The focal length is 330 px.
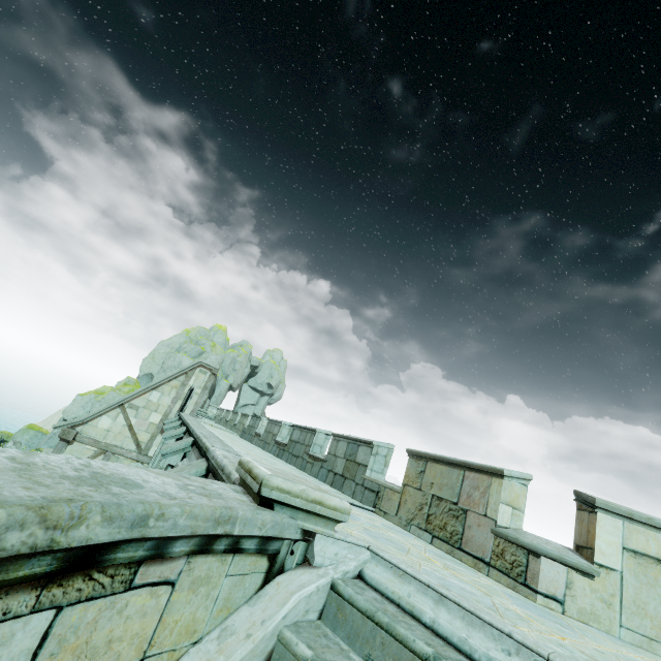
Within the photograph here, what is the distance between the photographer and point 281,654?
2.26 metres

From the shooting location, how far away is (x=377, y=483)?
745 centimetres

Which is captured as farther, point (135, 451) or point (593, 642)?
point (135, 451)

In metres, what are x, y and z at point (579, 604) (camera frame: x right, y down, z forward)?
(3.03, 3.33, 4.01)

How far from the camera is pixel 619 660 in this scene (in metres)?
2.91

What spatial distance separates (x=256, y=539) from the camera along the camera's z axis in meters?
2.62

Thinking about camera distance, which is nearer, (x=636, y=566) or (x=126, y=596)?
(x=126, y=596)

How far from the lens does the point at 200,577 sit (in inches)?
90.2

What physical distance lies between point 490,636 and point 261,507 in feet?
5.98

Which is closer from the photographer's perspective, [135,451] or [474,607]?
[474,607]

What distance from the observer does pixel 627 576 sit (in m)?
4.06

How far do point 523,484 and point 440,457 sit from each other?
4.56ft

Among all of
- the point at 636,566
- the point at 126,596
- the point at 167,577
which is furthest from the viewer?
the point at 636,566

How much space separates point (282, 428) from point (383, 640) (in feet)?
42.2

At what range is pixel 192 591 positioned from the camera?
2246 mm

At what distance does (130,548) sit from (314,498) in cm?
151

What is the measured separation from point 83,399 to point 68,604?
3700cm

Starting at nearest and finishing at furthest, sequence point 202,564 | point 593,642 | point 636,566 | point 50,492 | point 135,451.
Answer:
point 50,492 < point 202,564 < point 593,642 < point 636,566 < point 135,451

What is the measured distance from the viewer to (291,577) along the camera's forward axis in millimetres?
2652

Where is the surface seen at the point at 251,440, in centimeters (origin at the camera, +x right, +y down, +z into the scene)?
(-421, 587, 1762)

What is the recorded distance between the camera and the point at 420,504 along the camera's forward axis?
6180mm

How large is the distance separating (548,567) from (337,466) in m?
5.73

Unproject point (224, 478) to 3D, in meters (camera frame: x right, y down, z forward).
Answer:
(-1.32, 1.85, 4.13)
